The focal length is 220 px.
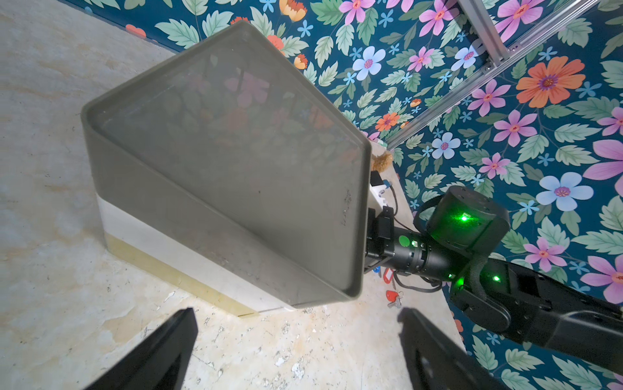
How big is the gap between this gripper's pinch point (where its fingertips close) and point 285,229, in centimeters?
7.1

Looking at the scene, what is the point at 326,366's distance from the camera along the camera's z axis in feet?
1.162

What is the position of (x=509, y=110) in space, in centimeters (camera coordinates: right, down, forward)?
(60.9, -23.6, 63.3)

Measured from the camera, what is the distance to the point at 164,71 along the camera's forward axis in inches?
5.76

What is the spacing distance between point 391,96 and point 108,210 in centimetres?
77.3

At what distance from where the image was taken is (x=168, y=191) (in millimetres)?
127

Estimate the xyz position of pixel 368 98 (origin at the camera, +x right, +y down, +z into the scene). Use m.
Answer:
(0.217, -0.295, 0.700)

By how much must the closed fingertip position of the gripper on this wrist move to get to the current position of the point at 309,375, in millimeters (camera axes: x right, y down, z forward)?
(13, 207, 237)

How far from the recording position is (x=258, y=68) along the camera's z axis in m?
0.218

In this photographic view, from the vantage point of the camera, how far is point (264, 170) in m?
0.169

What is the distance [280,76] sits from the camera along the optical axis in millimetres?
238

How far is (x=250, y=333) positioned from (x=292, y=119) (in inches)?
10.94

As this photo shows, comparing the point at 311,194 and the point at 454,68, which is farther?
the point at 454,68

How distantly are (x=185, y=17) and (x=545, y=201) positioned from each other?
93.9cm

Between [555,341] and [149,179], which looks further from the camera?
[555,341]

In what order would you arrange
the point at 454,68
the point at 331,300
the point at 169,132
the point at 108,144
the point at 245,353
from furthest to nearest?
the point at 454,68, the point at 245,353, the point at 331,300, the point at 169,132, the point at 108,144

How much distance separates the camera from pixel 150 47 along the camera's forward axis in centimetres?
42.0

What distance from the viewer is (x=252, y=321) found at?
1.038ft

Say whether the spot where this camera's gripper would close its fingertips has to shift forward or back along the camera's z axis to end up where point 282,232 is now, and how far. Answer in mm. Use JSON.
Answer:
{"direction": "forward", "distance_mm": 62}

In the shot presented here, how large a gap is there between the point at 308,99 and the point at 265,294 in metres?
0.203

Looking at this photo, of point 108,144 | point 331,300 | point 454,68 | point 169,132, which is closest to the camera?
point 108,144

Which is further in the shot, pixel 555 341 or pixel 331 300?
pixel 555 341

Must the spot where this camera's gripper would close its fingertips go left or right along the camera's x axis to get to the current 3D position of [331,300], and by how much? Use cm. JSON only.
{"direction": "right", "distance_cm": 2.4}

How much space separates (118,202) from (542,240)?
862mm

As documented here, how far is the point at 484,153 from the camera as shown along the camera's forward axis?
0.668 meters

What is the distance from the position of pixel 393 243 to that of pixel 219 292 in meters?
0.211

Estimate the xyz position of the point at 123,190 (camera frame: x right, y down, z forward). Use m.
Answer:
(-0.112, -0.004, 0.137)
